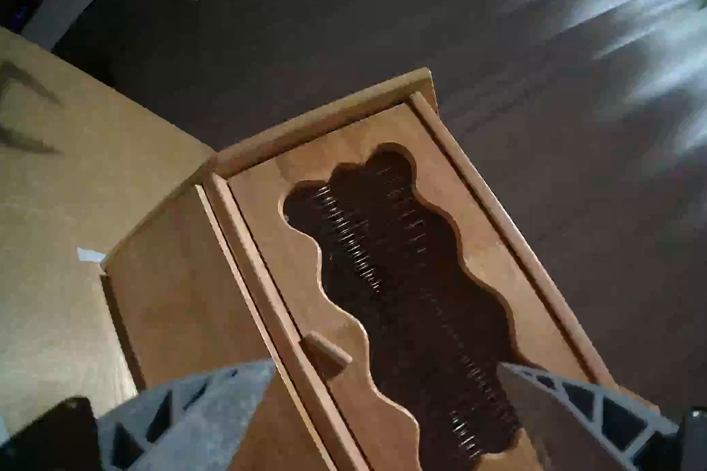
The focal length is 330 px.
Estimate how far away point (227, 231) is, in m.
0.278
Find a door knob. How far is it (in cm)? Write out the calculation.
Pixel: (326, 354)
Endpoints: (308, 332), (340, 373)
Apparent size = sqrt((340 - 308)^2 + (373 - 332)^2) = 52 px
True size: about 4.1 cm
Distance = focal length * true size / apparent size = 330 * 4.1 / 52 = 26.0 cm
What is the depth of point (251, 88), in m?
1.346
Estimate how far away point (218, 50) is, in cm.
141.7
